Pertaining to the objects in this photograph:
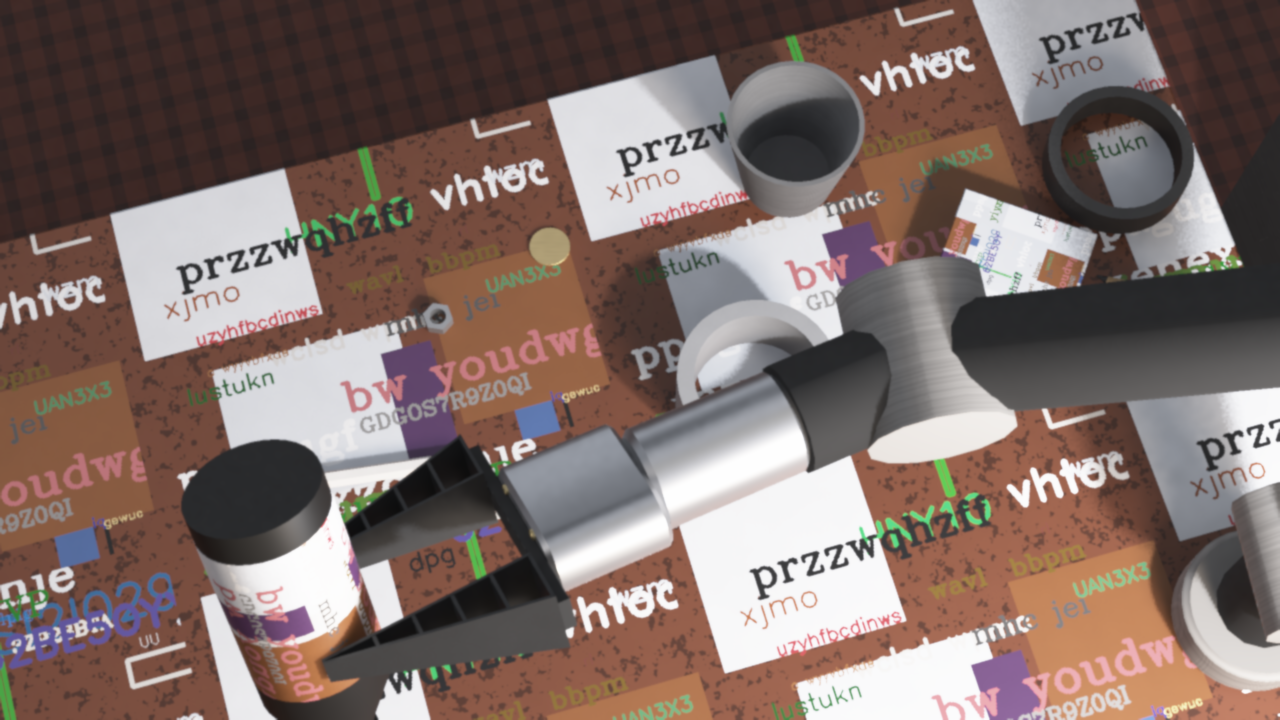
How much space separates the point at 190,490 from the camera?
95.1cm

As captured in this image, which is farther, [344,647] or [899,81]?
[899,81]

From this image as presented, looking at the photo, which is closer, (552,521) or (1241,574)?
(552,521)

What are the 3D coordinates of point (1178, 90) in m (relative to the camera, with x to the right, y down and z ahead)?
(0.524, -0.262, 2.247)

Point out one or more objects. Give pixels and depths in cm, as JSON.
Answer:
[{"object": "cup", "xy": [793, 135], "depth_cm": 146.1}, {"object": "nut", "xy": [434, 311], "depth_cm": 142.0}]

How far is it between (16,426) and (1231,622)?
0.73 meters

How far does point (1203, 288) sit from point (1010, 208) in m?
0.45

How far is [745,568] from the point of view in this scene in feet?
4.50

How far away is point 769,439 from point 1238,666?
1.445 ft

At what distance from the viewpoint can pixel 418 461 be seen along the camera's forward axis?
1383mm

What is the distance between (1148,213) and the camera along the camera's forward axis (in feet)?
4.67

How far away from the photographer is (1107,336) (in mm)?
987

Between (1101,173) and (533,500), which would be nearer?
(533,500)

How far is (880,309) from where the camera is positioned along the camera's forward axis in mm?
1033

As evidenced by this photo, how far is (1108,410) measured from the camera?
4.614 feet

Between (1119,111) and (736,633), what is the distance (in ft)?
1.38

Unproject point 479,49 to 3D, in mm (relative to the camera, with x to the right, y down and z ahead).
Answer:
(-157, -303, 2257)

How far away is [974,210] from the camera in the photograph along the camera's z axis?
4.661 feet
